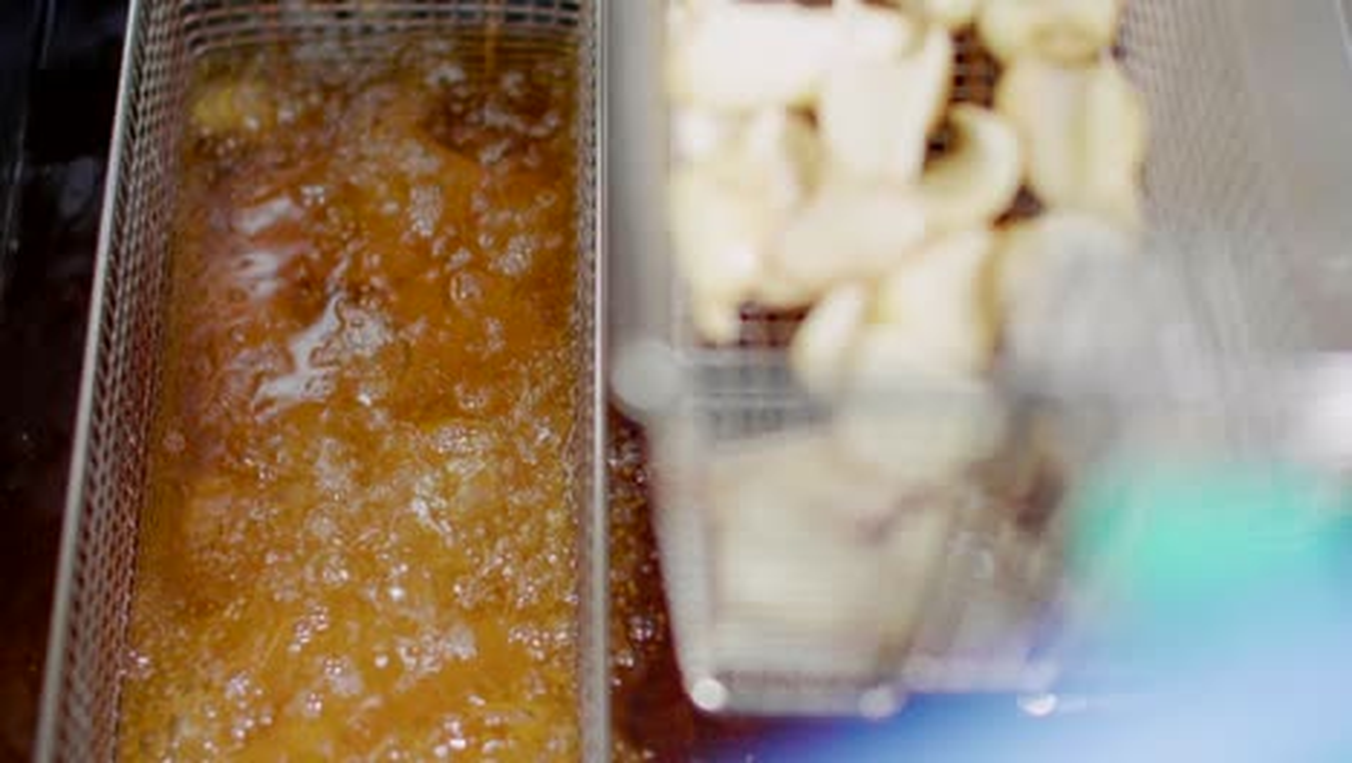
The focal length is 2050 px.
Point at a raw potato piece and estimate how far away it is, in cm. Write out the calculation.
Pixel: (738, 215)
Edges: (697, 325), (778, 114)
Span in pixels = sqrt((778 - 697)**2 + (325 - 114)**2) = 226 px
Physical span ~ 6.0 cm
Depth = focal length * physical span / span in pixels = 2050 * 6.0 / 226 = 54.4 cm
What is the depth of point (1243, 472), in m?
0.510
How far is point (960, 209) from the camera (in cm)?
54.9
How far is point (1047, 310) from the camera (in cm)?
51.7
